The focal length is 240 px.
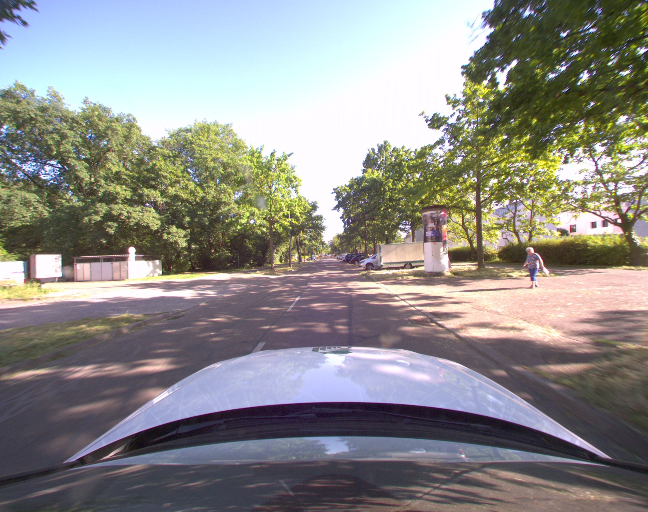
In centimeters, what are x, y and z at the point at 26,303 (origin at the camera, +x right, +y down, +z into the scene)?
(-1229, 197, 986)

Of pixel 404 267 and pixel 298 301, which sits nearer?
pixel 298 301

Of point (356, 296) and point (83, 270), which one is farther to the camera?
point (83, 270)

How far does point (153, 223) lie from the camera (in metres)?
22.0

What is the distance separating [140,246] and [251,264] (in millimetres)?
15478

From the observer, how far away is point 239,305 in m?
8.52

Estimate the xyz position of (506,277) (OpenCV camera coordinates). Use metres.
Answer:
(9.03, 1.17, 12.33)

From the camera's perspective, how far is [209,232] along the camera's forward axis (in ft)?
91.5

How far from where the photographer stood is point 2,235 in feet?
36.9

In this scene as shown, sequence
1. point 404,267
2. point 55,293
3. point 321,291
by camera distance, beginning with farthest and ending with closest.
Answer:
point 404,267 > point 55,293 > point 321,291

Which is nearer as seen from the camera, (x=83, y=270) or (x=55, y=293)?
(x=55, y=293)

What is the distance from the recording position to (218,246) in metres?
36.2

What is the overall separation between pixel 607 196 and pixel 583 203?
1079 millimetres

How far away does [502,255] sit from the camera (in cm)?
2384

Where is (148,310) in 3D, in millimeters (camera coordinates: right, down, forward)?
(-6199, 1904, 8364)

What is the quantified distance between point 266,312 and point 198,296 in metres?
6.08

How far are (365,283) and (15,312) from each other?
13344 mm

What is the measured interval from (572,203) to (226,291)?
74.6 feet

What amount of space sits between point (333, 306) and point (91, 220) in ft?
80.0

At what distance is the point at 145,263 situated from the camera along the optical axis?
897 inches

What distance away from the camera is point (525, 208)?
23809 mm

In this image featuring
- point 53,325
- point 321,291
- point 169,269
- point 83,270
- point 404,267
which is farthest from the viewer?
point 169,269

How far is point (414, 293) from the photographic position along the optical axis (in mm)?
9271
